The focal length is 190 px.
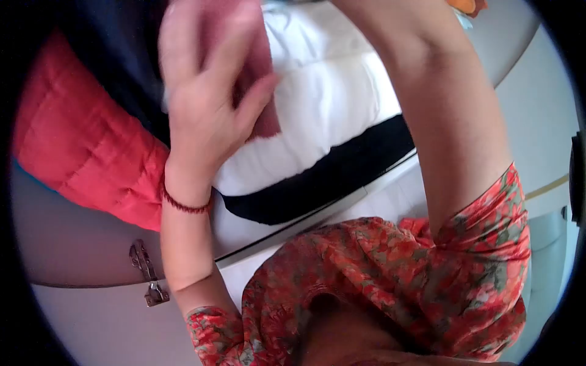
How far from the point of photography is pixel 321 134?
26.2 cm

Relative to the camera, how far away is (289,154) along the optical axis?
0.856ft

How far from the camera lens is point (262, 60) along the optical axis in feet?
0.48

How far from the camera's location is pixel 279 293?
227mm

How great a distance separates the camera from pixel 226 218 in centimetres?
32.8

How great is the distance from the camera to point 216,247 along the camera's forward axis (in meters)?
0.34

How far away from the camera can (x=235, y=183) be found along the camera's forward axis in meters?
0.27

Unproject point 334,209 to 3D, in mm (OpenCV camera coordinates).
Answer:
(76, 64, 387)

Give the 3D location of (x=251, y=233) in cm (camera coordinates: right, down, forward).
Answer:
(-8.7, 10.0, 32.7)

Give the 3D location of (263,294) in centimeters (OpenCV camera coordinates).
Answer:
(-5.1, 16.7, 23.1)

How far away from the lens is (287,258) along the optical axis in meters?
0.29

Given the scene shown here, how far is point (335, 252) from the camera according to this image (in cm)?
22.0
